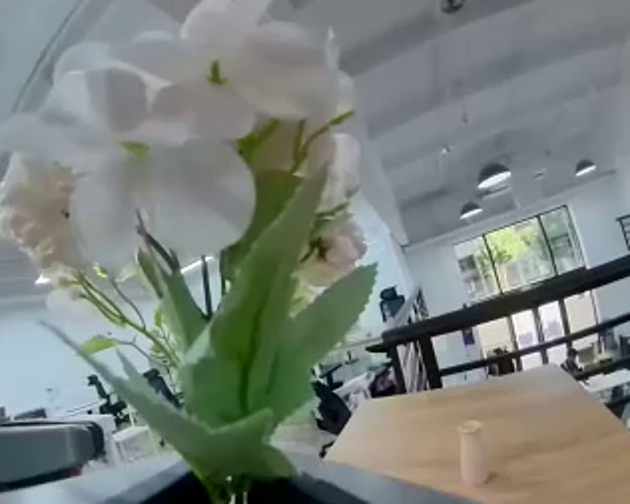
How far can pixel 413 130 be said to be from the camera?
5128mm

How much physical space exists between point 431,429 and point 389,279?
4960mm

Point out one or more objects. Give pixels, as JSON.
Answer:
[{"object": "blooms", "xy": [192, 178]}]

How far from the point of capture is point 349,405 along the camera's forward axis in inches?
78.43

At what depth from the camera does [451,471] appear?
1.974ft

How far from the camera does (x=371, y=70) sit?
361.5cm

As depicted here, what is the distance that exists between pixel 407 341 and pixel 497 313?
39.8cm

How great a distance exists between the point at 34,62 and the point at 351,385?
326.1cm

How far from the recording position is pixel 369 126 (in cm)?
472.3

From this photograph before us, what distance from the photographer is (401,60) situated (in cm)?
358.6

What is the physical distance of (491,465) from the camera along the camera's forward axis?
577 millimetres

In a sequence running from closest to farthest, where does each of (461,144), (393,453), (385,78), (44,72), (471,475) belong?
1. (471,475)
2. (393,453)
3. (44,72)
4. (385,78)
5. (461,144)

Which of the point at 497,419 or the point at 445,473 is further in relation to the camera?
the point at 497,419

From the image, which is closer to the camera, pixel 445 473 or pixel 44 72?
pixel 445 473

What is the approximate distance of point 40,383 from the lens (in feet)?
11.253

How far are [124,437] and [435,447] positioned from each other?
3123mm

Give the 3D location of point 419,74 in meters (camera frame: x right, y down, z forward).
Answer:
(1.459, -2.353, 3.921)

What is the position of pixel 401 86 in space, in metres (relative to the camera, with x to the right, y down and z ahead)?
(1.236, -2.238, 4.056)
